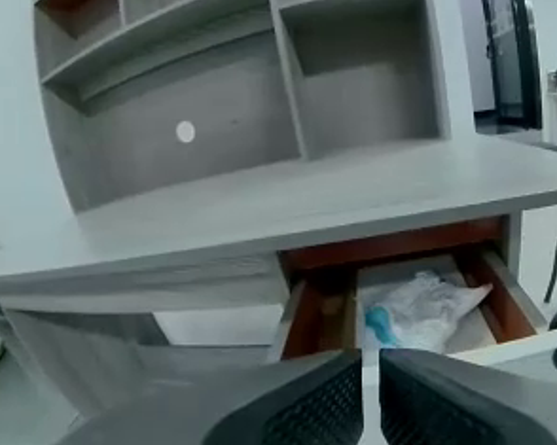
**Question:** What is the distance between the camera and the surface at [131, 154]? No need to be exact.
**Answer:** Roughly 30 inches.

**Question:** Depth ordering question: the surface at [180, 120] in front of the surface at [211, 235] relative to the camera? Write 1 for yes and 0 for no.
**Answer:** 0

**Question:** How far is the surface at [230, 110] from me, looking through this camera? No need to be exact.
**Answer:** Around 26 inches.

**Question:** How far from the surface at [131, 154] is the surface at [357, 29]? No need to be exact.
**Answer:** I get 25 inches.

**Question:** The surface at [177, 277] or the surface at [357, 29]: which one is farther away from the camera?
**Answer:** The surface at [357, 29] sits farther back.

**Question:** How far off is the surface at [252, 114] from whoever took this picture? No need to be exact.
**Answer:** Roughly 25 inches from the viewpoint.

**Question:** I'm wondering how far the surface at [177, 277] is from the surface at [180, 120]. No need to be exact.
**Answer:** My estimate is 20 inches.

